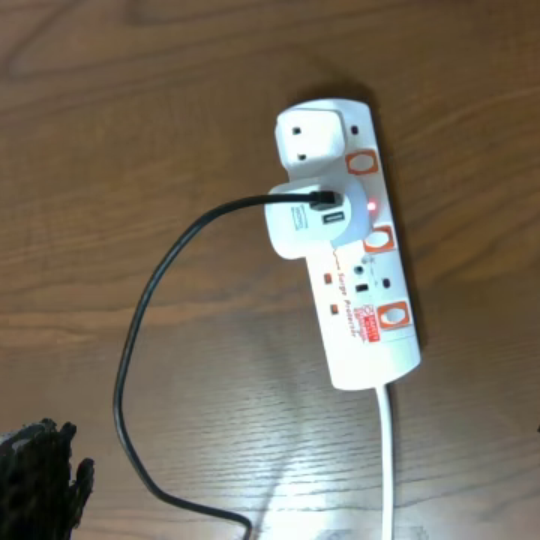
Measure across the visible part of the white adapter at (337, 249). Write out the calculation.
True size ~ 21.1 cm
Endpoints: (304, 102), (368, 388)
Size in pixels = sqrt((368 - 304)**2 + (388 - 102)**2) = 293 px
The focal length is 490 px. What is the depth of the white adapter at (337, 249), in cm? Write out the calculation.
Distance = focal length * true size / size in pixels = 490 * 21.1 / 293 = 35.3 cm
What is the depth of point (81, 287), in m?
0.43
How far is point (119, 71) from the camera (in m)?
0.41
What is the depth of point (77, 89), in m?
0.42
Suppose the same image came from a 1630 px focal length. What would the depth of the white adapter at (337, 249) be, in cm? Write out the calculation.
Distance = focal length * true size / size in pixels = 1630 * 21.1 / 293 = 117.4 cm
